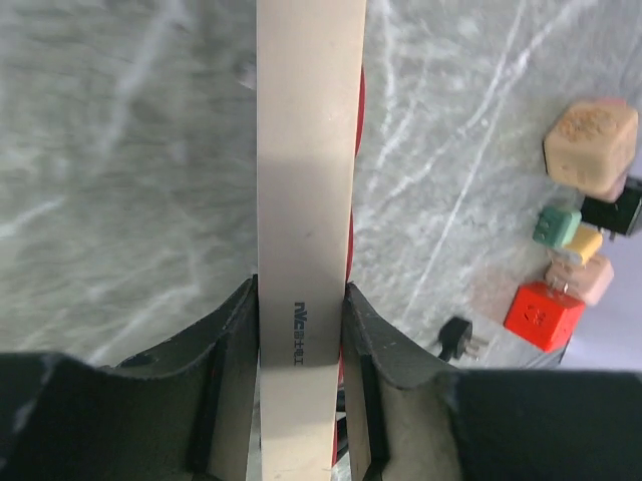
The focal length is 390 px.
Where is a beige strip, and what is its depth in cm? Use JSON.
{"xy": [308, 40], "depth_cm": 9.9}
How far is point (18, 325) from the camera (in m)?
0.165
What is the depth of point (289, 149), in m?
0.108
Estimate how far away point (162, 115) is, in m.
0.166
